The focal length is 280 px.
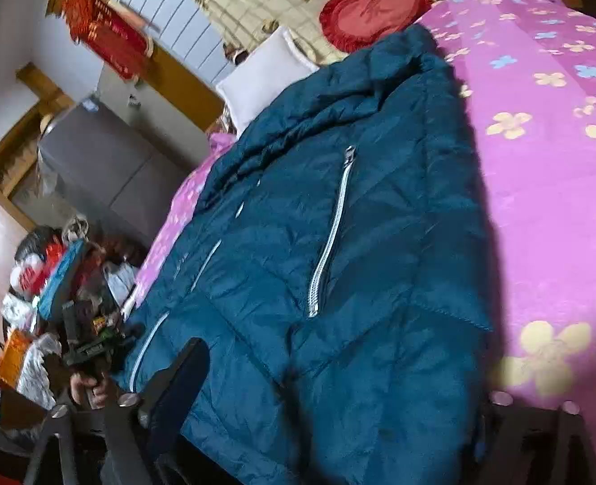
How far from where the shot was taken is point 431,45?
0.27 meters

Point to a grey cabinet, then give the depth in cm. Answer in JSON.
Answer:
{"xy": [104, 162], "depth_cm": 134.0}

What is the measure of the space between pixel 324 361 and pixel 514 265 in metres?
0.10

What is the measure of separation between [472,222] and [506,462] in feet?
0.33

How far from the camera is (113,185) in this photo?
4.513 ft

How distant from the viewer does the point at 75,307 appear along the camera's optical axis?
34.2cm

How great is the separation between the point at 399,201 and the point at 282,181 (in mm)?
168

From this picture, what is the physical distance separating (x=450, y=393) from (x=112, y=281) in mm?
1703

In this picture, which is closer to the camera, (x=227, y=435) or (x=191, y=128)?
(x=227, y=435)

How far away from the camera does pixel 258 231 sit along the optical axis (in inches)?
10.28

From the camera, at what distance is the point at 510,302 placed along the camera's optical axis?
0.09m

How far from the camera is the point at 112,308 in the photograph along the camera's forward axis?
4.236 feet

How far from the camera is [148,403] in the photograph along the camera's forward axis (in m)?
0.06

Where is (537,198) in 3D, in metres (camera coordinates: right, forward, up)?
(0.129, 0.107, 0.028)

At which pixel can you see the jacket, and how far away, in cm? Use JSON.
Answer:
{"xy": [350, 239], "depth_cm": 16.8}

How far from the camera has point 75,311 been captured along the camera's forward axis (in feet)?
1.11

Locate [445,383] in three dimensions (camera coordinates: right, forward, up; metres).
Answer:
(0.049, 0.073, -0.046)

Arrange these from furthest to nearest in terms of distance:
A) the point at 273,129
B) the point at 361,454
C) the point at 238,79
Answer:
the point at 238,79 > the point at 273,129 > the point at 361,454

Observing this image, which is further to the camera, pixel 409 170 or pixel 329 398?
pixel 409 170
